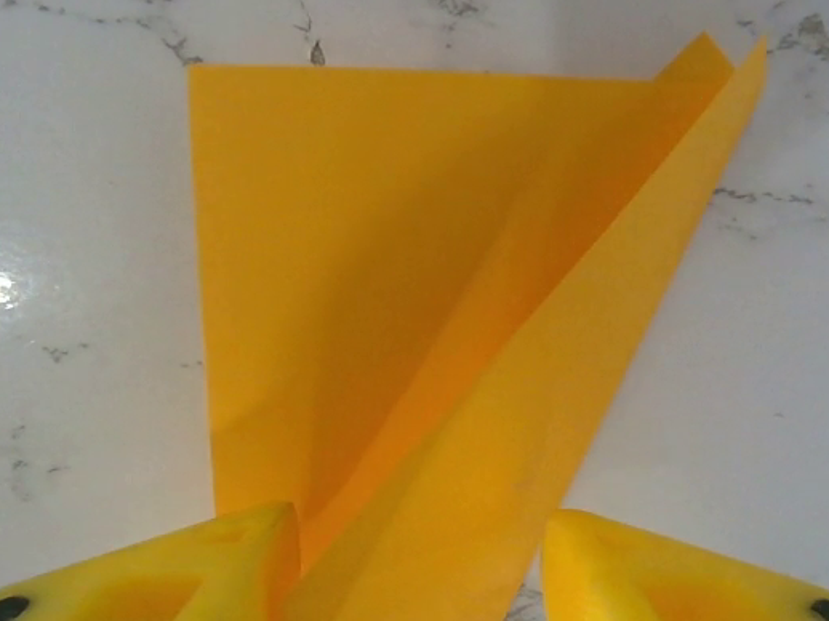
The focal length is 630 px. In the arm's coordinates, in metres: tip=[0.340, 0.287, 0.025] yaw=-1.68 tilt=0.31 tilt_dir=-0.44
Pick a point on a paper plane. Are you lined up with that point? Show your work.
Paper plane: pixel (389, 260)
Going straight down, the gripper lands at: (424, 539)
Error right in the image ≈ -0.004 m
Error up in the image ≈ 0.041 m
Image right, in the arm's axes = (cos(yaw), sin(yaw)) = (cos(-1.68), sin(-1.68)) = (-0.109, -0.994)
Image up, in the arm's axes = (-sin(yaw), cos(yaw)) = (0.994, -0.109)
Move = error right * image right + error up * image up = -0.004 * (-0.109, -0.994) + 0.041 * (0.994, -0.109) = (0.041, 0.000) m
Goal = tip + move = (0.340, 0.287) + (0.041, 0.000) = (0.381, 0.287) m
Length of the move = sqrt(0.041^2 + 0.000^2) = 0.041 m
Lined up (within 0.02 m)? 0.041 >= 0.02, so no
